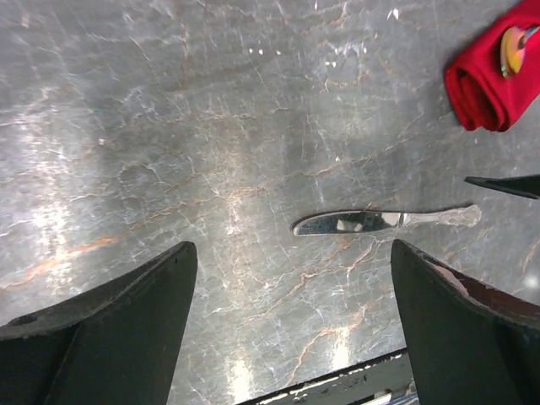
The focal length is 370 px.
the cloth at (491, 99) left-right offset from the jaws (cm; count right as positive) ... 18
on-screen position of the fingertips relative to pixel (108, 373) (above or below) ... above
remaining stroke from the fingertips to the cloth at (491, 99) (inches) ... 8
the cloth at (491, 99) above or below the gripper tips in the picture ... above
